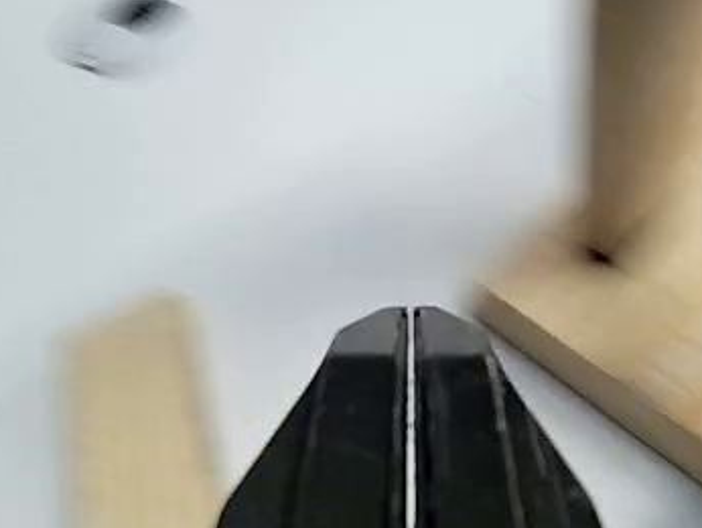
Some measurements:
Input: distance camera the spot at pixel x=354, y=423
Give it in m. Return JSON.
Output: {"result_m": 0.067}
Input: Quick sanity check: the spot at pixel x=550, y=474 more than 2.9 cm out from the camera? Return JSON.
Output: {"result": true}
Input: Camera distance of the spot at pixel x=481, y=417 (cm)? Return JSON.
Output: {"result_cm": 6.6}
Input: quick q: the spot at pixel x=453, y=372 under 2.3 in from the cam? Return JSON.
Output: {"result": false}
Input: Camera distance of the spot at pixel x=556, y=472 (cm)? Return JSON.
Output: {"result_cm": 6.1}
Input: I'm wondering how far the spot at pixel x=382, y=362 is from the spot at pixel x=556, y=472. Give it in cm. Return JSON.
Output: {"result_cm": 2.4}
